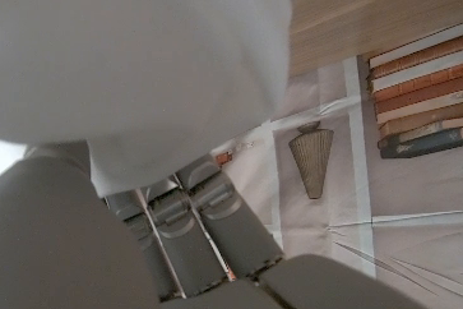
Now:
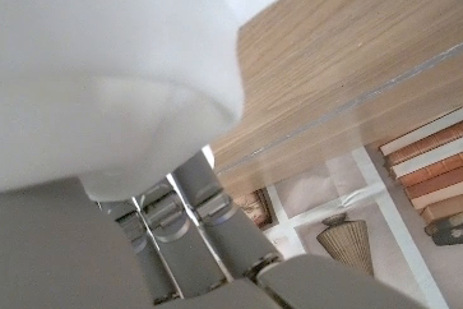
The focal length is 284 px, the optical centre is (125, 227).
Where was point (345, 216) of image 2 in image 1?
[318, 124]
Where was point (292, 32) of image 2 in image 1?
out of view
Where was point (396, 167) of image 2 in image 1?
[375, 81]
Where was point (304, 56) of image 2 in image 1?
out of view
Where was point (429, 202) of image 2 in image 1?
[390, 118]
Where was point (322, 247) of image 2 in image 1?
[291, 153]
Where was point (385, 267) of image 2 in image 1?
[336, 175]
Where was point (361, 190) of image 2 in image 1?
[340, 101]
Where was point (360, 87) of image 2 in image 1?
out of view
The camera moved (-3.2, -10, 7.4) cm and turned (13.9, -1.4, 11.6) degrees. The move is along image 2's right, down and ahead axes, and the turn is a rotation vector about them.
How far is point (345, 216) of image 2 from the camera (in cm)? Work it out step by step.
Same point in image 1: (318, 124)
Lens distortion: small, but non-square pixels can throw off triangulation
Estimated depth ≈ 50.1 cm
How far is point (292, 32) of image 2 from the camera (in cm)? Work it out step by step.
Same point in image 1: out of view, so can't triangulate
Estimated depth ≈ 16.0 cm
